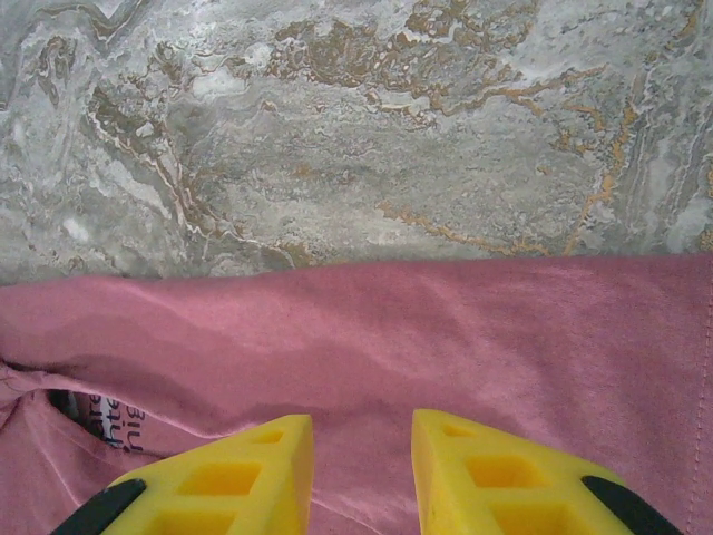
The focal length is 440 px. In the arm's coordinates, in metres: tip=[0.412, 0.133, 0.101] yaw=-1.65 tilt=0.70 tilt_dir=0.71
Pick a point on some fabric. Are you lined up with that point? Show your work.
Fabric: pixel (580, 356)
Spot straight below the gripper: (470, 366)
Offset right in the image ≈ 0.037 m
Offset up in the image ≈ 0.006 m
Image right, in the arm's axes = (cos(yaw), sin(yaw)) = (cos(-1.65), sin(-1.65)) = (-0.079, -0.997)
Image up, in the arm's axes = (-sin(yaw), cos(yaw)) = (0.997, -0.079)
Move = offset right × image right + offset up × image up = 0.037 × (-0.079, -0.997) + 0.006 × (0.997, -0.079) = (0.003, -0.037) m
Target = tip + move = (0.412, 0.133) + (0.003, -0.037) = (0.415, 0.096) m
Distance to move = √(0.003² + (-0.037)²) = 0.037 m
Lined up (within 0.02 m)? 0.037 ≥ 0.02, so no
